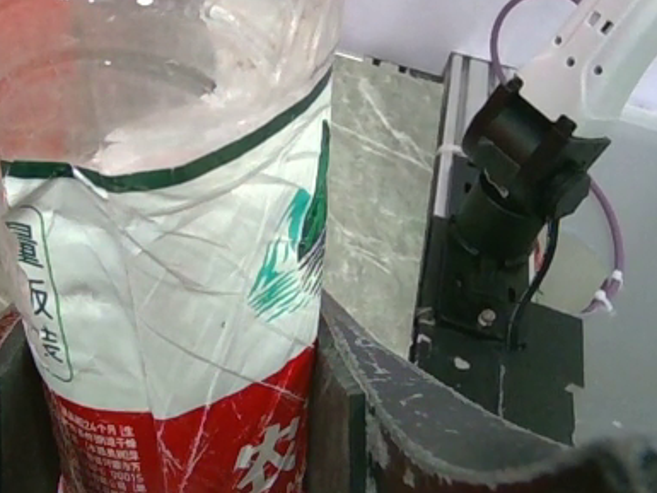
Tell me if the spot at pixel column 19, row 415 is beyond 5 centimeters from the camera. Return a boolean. True
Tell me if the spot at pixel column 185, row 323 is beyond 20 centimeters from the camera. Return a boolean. False
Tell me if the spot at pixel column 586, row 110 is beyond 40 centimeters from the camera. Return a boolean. True
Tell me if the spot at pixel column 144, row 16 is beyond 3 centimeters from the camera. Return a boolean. True
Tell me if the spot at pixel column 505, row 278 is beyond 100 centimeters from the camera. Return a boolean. False
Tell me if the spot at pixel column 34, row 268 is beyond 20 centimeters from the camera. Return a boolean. False
